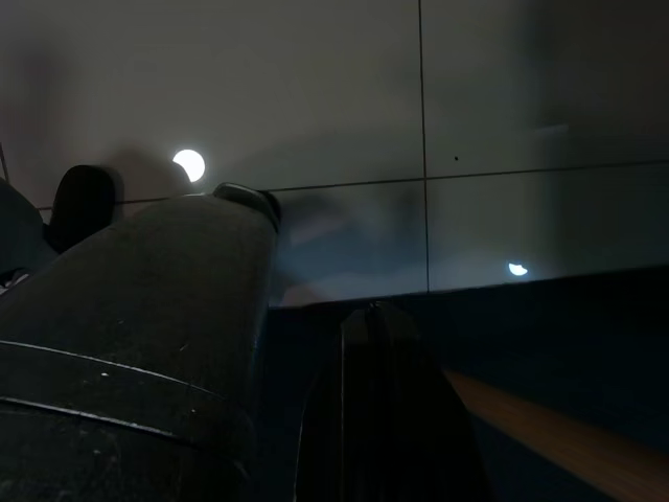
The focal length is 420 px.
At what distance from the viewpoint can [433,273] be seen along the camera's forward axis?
63.9 centimetres

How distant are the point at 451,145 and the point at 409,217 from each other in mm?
118

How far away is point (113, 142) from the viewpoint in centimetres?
53.9

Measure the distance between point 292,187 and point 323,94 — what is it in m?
0.131

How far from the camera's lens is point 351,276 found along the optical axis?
619 millimetres

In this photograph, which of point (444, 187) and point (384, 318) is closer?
point (384, 318)

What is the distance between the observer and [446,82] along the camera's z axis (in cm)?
59.2

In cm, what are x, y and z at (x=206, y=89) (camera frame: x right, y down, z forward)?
(-16.6, -20.2, 54.5)

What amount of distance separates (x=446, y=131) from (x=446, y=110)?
0.029 m

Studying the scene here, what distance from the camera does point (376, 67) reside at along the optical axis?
575mm

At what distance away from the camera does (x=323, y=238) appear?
60.3cm

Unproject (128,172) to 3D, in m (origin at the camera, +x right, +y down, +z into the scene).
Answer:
(-0.270, -0.097, 0.551)

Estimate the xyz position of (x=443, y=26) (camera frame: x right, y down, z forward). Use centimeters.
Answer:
(14.9, -30.1, 58.0)

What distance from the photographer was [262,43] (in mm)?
546

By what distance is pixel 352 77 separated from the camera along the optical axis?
56.9 cm

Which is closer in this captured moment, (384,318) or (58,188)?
(384,318)

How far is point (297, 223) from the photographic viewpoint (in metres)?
0.594

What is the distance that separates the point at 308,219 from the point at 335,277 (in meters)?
0.093

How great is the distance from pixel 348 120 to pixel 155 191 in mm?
276

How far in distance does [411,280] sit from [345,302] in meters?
0.104
